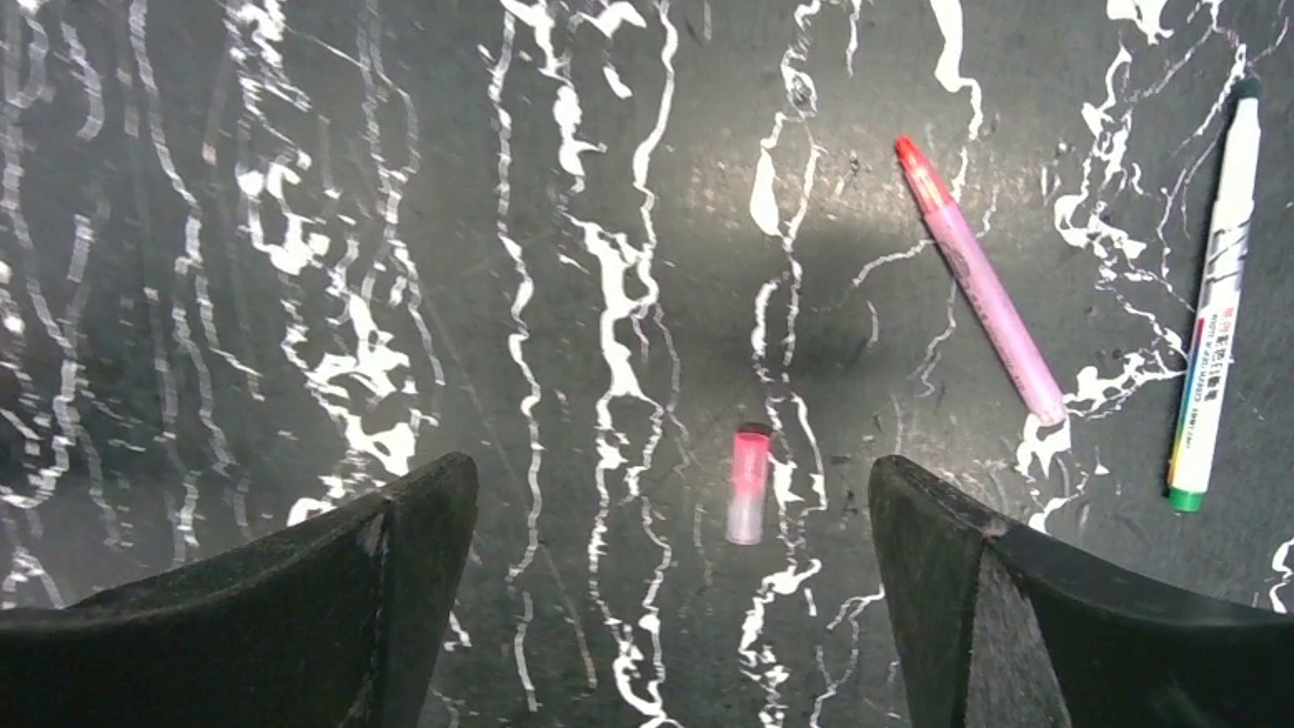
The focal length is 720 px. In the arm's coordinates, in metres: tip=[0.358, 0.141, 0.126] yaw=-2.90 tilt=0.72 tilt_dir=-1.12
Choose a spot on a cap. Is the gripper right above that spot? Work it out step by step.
Cap: pixel (1184, 500)
Where the gripper would land: (738, 380)
Offset right in the picture: about 0.149 m
Offset up in the picture: about -0.036 m
Picture right, in the arm's axes = (cos(yaw), sin(yaw)) = (cos(-2.90), sin(-2.90)) = (-0.971, -0.239)
Picture up, in the arm's axes = (-sin(yaw), cos(yaw)) = (0.239, -0.971)
Move = offset right * picture right + offset up * picture up = 0.149 * (-0.971, -0.239) + (-0.036) * (0.239, -0.971) = (-0.153, -0.001) m
Goal = tip + move = (0.358, 0.141) + (-0.153, -0.001) = (0.205, 0.140) m
Length of the move = sqrt((-0.153)^2 + (-0.001)^2) = 0.153 m
Lined up (within 0.02 m)? 0.153 >= 0.02, so no
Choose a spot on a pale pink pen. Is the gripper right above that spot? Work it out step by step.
Pale pink pen: pixel (978, 280)
Where the gripper would land: (738, 380)
Offset right in the picture: about 0.079 m
Offset up in the picture: about 0.036 m
Picture right, in the arm's axes = (cos(yaw), sin(yaw)) = (cos(-2.90), sin(-2.90)) = (-0.971, -0.239)
Picture up, in the arm's axes = (-sin(yaw), cos(yaw)) = (0.239, -0.971)
Move = offset right * picture right + offset up * picture up = 0.079 * (-0.971, -0.239) + 0.036 * (0.239, -0.971) = (-0.068, -0.054) m
Goal = tip + move = (0.358, 0.141) + (-0.068, -0.054) = (0.290, 0.087) m
Length of the move = sqrt((-0.068)^2 + (-0.054)^2) = 0.087 m
Lined up (within 0.02 m)? 0.087 >= 0.02, so no
